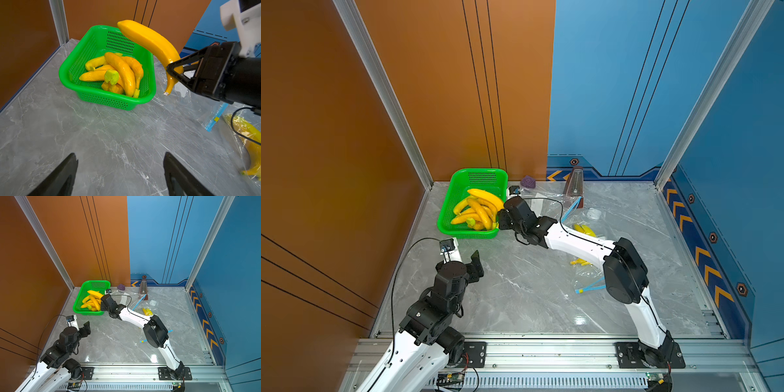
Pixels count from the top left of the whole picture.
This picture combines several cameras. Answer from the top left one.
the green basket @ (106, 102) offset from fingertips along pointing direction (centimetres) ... 21.7
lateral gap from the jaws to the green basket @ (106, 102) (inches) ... left: 1.7
